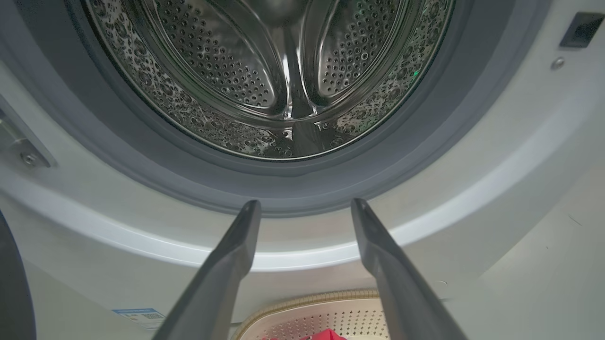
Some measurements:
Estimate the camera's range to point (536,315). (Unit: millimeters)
Looks like 403 millimeters.
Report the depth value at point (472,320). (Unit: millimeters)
405 millimeters from the camera.
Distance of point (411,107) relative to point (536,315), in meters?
Somewhere around 0.513 meters.
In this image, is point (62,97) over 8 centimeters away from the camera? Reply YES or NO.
YES.
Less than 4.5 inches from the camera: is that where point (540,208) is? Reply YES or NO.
NO.
